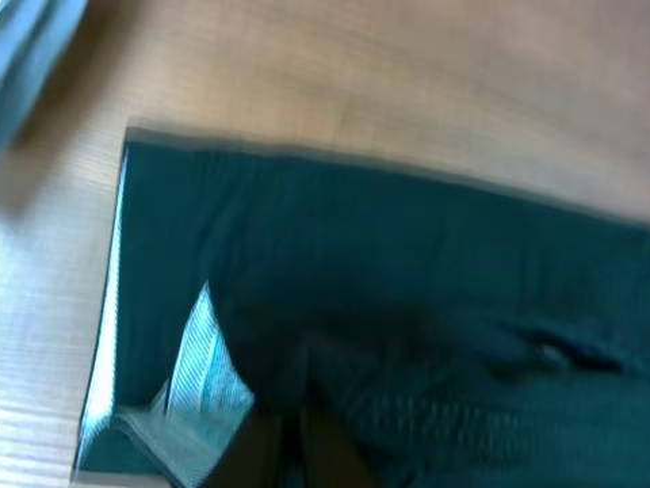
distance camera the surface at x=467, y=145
35.7cm.
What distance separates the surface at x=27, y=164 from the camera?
23.8cm.
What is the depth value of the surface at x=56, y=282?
24.2cm.
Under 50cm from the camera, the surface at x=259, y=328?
Yes.
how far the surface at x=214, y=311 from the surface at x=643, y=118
43.9cm.
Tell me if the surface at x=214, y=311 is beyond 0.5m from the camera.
No.
